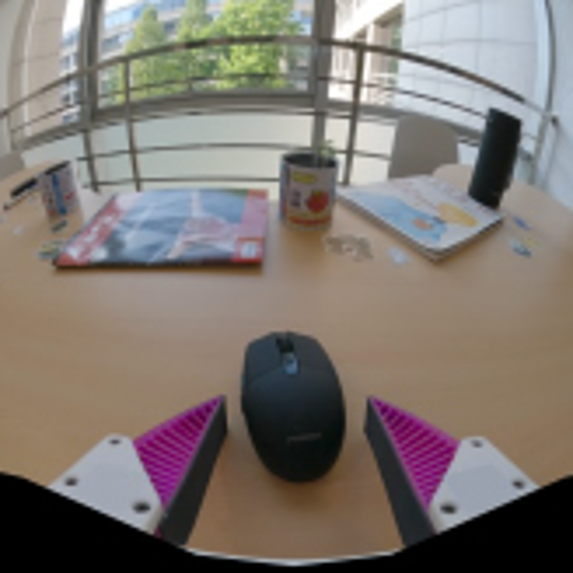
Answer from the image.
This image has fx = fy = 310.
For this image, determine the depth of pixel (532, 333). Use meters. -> 0.257 m.
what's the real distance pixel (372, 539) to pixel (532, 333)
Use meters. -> 0.279 m.
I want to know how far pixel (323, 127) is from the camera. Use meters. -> 1.521 m.
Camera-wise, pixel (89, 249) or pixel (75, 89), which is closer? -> Pixel (89, 249).
